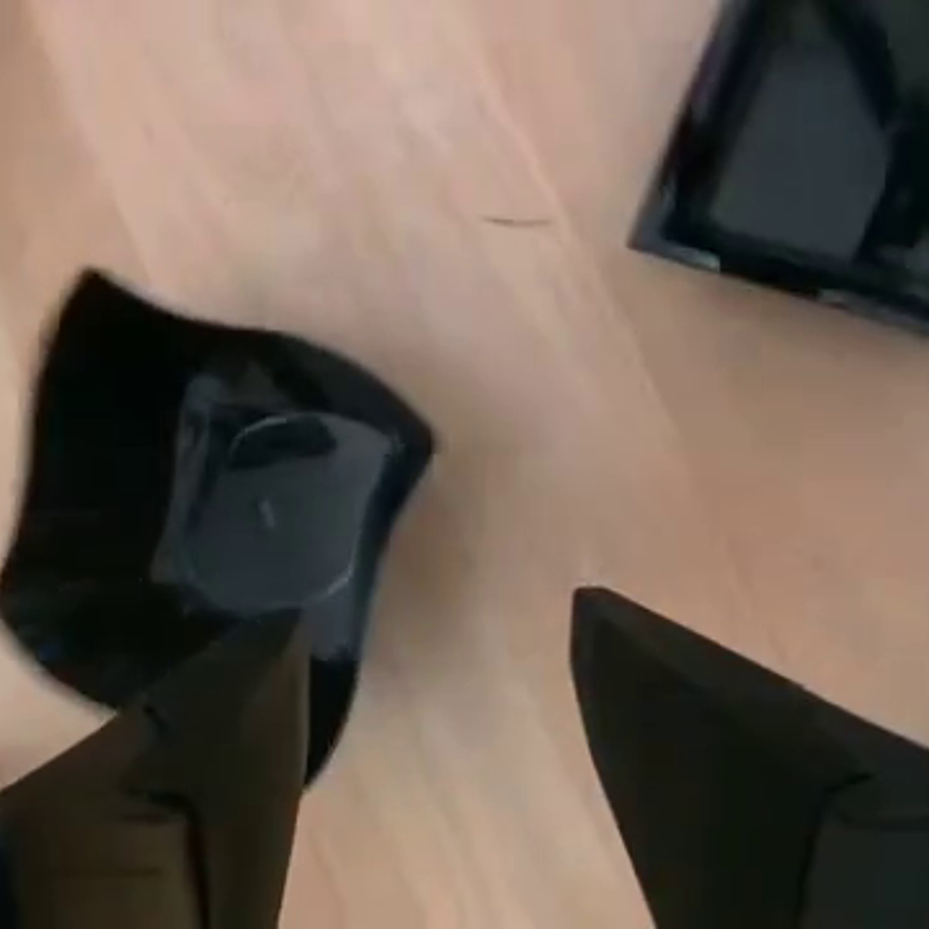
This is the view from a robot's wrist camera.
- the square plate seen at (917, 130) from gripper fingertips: 0.106 m
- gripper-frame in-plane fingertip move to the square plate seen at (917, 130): right by 0.076 m; up by 0.061 m
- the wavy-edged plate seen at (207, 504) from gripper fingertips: 0.081 m
